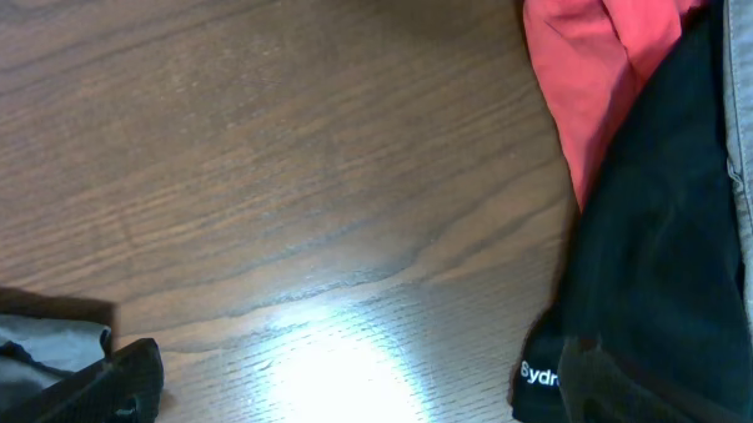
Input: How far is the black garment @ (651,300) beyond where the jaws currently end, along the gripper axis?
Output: 124 mm along the approach axis.
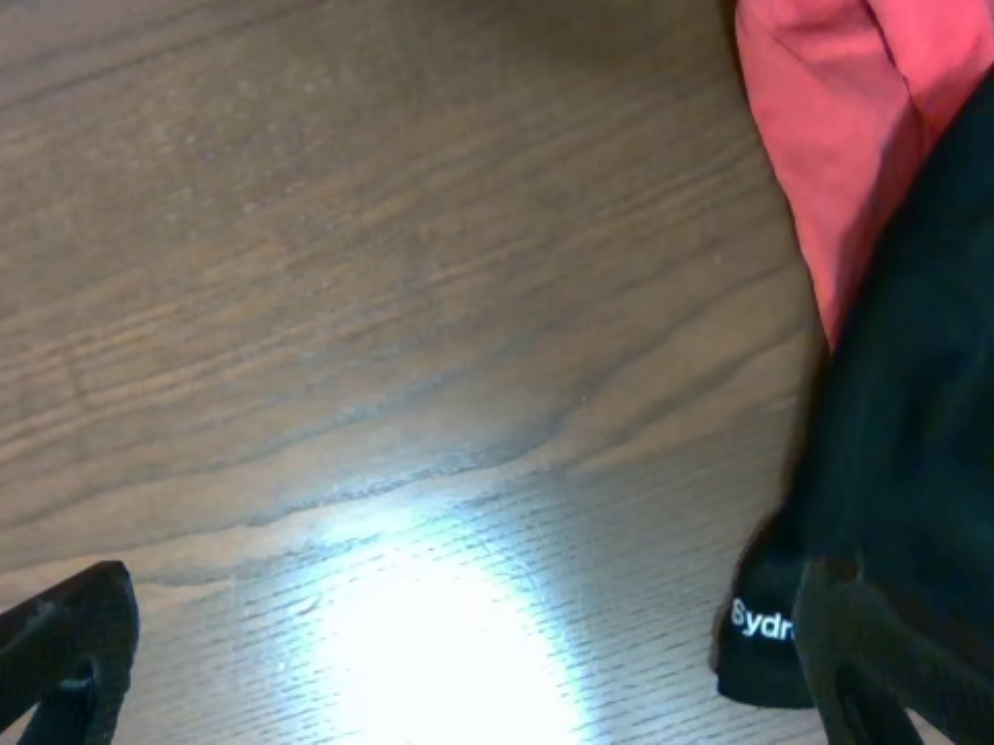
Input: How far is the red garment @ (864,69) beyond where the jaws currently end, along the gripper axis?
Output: 172 mm along the approach axis.
